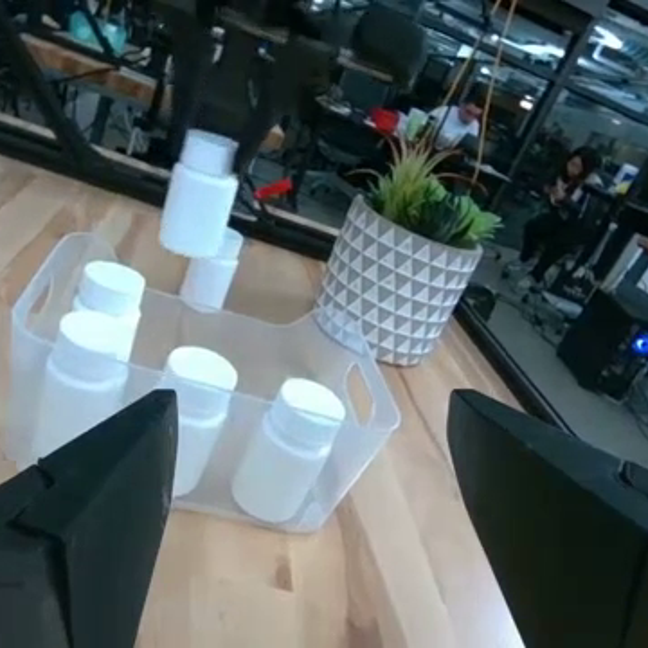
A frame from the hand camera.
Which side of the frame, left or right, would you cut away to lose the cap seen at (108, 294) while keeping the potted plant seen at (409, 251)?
left
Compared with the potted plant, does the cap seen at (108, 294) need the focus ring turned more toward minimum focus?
yes
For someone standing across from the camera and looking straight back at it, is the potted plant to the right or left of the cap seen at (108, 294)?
left
